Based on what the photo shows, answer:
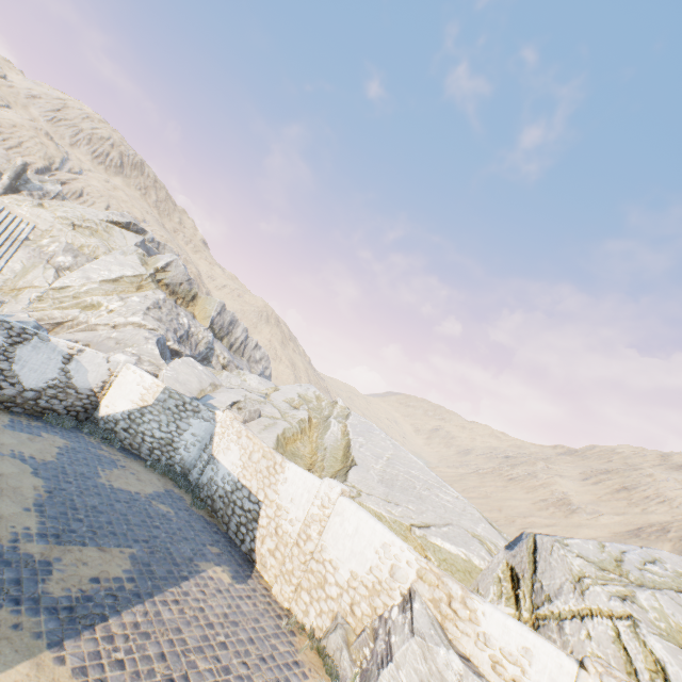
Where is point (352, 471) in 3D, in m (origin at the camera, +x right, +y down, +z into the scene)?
(0.46, 5.31, 13.88)

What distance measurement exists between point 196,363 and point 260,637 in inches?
614

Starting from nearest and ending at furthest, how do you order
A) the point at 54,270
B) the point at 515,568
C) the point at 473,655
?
the point at 473,655, the point at 515,568, the point at 54,270

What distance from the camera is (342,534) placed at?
29.3 ft

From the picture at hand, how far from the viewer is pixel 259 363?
145 ft

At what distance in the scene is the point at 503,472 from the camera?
7594 cm

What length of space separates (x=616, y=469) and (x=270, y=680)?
315ft

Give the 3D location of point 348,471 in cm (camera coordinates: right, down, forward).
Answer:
(33, 535, 1398)

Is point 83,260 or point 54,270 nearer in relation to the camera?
point 54,270

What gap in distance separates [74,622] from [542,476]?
272 feet

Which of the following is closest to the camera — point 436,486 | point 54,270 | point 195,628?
point 195,628

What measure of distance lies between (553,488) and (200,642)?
248ft

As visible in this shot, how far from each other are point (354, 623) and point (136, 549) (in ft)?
17.9

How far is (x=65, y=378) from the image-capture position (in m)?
13.6

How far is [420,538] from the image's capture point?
10594 millimetres

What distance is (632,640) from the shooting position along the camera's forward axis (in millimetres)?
6164

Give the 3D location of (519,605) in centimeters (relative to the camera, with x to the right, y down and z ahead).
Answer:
(412, 611, 787)

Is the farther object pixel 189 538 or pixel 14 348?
pixel 14 348

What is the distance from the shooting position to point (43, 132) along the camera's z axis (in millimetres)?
69625

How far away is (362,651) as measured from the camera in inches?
283

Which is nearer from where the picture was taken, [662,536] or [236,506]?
[236,506]

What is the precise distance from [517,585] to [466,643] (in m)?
2.56

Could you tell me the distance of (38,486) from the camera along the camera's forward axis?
880 centimetres
